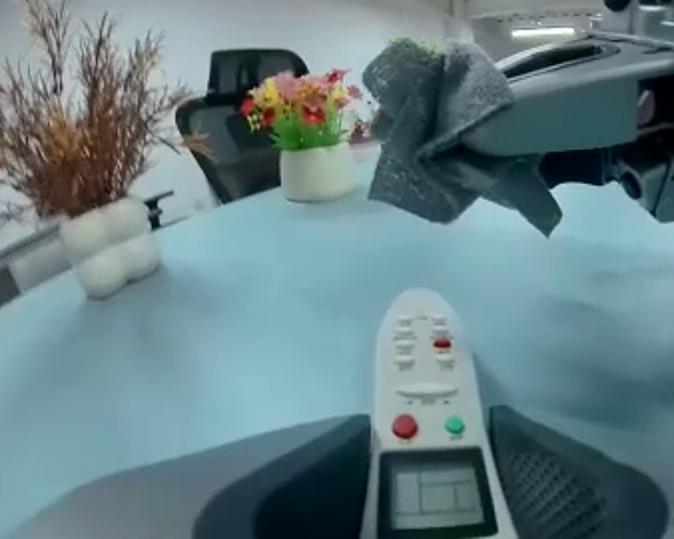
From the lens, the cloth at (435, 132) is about 0.099 meters away.
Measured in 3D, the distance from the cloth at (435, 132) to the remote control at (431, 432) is 0.112 meters.
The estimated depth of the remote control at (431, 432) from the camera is 0.102 meters.
